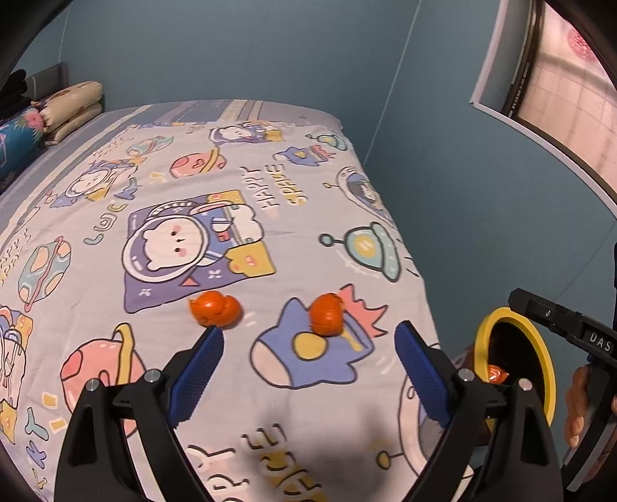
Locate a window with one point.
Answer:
(570, 77)

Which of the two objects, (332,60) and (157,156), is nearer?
(157,156)

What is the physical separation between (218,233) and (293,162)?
0.34 metres

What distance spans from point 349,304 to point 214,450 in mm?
276

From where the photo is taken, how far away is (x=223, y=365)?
0.26 metres

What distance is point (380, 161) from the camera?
138.2cm

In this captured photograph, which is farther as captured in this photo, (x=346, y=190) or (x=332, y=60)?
(x=332, y=60)

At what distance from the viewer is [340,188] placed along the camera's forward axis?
58.1cm

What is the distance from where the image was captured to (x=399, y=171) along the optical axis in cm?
115.7

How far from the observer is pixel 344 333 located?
318 millimetres

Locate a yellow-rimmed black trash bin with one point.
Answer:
(547,370)

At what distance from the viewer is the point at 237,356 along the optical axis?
0.27 m

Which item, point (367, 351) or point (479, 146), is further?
point (479, 146)

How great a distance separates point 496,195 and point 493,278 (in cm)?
25.8

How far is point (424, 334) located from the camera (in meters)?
0.34

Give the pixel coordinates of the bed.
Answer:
(96, 348)

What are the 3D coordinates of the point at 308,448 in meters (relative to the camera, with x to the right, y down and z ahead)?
(-0.001, 0.205, 0.203)

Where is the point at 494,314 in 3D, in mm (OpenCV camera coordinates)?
(317, 88, 305)

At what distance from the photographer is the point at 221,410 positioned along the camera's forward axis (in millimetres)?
216

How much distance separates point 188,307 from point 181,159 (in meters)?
0.48
